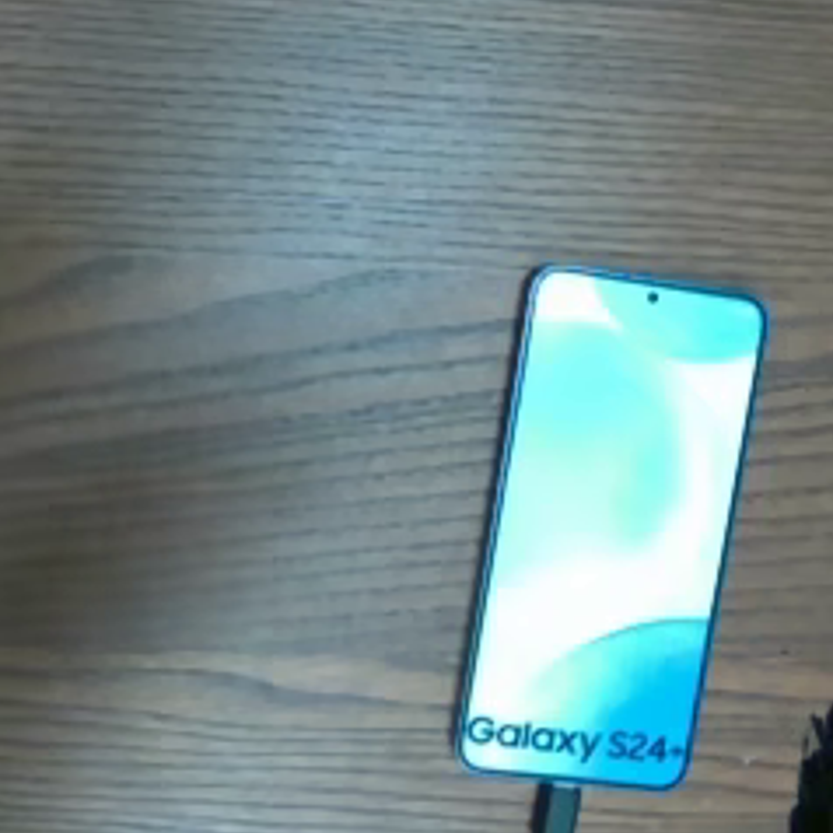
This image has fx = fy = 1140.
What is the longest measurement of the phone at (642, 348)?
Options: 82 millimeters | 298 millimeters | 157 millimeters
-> 157 millimeters
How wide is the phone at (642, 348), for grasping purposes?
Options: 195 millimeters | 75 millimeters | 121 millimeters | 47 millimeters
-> 75 millimeters
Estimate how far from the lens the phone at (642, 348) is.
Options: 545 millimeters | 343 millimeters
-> 343 millimeters
